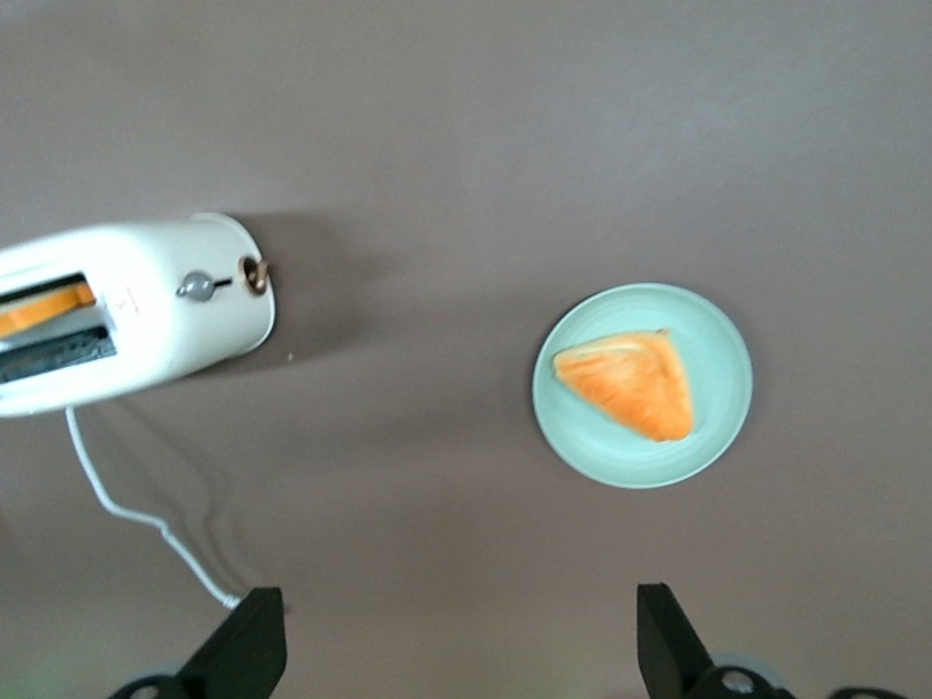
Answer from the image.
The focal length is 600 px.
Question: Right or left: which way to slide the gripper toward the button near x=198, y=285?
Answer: Left.

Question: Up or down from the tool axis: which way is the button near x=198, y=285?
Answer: Up.

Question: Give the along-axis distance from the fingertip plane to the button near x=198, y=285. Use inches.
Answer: ~12.2in.

